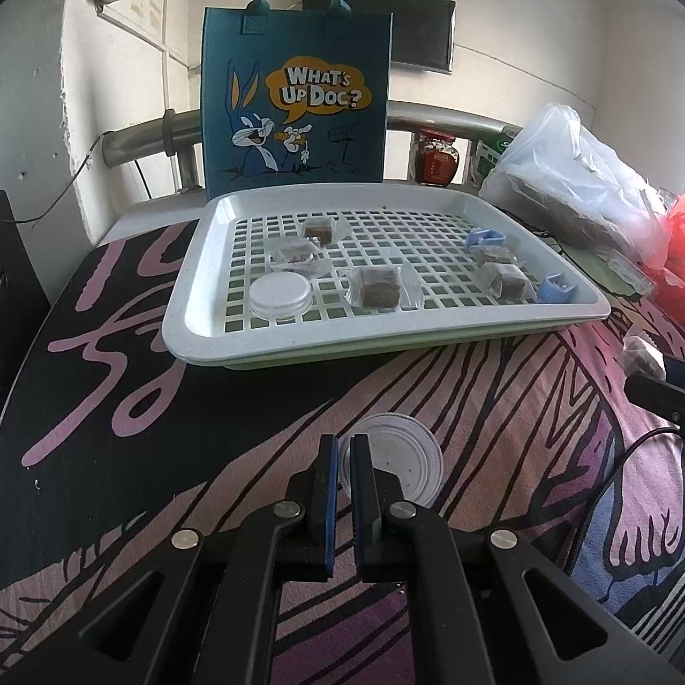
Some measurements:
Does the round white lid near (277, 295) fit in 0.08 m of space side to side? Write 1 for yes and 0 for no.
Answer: 1
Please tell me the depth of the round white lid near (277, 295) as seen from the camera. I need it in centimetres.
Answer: 19 cm, roughly.
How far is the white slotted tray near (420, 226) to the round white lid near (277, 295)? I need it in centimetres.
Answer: My estimate is 20 cm.
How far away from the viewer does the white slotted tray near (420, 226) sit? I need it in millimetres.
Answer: It's 313 mm away.
